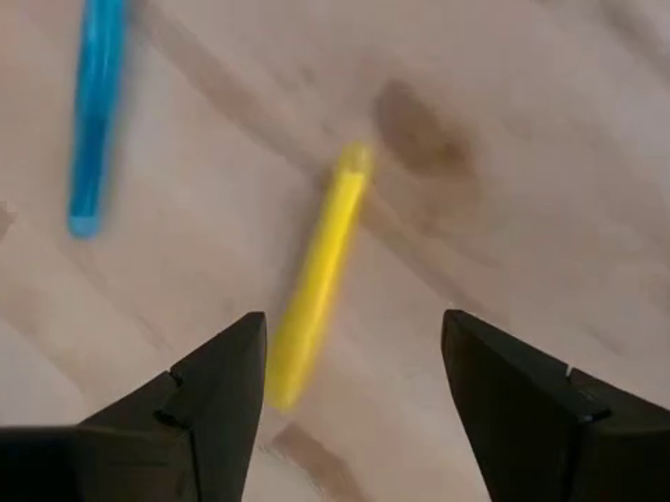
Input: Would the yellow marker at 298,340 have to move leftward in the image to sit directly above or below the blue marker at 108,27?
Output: Yes
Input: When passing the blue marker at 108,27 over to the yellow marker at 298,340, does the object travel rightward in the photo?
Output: Yes
